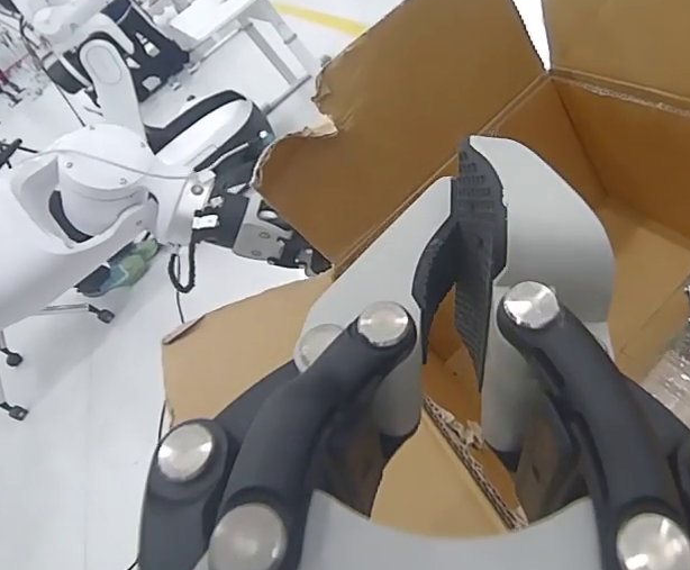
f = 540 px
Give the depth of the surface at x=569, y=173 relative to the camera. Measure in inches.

17.4 in.

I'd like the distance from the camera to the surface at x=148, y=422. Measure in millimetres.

1976 mm.

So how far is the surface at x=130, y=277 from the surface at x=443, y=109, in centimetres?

256.0 cm.

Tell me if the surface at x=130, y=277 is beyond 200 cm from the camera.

Yes.

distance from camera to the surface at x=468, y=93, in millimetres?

371 mm.

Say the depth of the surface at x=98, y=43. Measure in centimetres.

204.4 cm.

